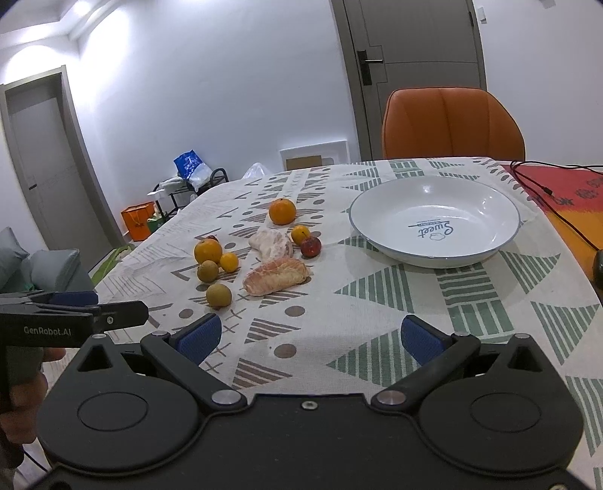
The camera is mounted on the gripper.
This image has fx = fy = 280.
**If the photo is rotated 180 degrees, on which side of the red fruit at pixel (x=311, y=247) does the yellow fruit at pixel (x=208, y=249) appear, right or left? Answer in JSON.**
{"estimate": "right"}

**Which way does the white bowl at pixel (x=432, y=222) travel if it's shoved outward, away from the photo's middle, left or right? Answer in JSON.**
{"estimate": "right"}

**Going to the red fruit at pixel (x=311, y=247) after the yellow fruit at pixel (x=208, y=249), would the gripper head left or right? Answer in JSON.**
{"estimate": "right"}

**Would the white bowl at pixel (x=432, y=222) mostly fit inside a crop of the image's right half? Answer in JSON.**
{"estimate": "yes"}

